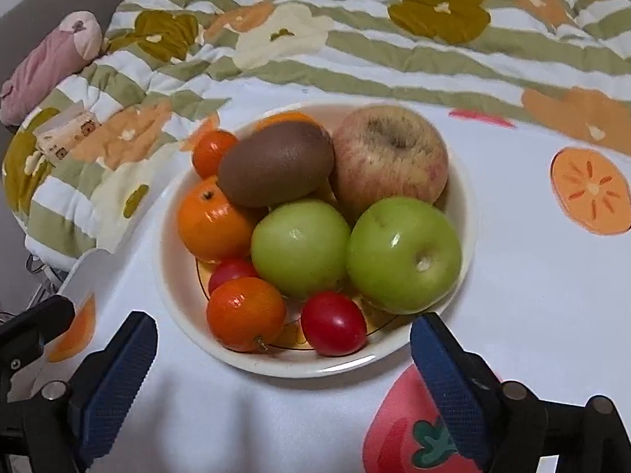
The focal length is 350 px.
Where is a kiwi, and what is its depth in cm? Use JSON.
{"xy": [276, 163], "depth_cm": 17.1}
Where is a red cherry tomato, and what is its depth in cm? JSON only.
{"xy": [333, 323], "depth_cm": 15.2}
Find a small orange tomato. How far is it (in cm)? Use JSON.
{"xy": [245, 314], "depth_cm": 15.8}
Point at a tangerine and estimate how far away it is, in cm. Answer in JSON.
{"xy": [215, 228], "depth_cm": 20.2}
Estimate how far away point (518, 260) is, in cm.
18.1
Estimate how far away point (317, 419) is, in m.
0.166
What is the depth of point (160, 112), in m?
0.749
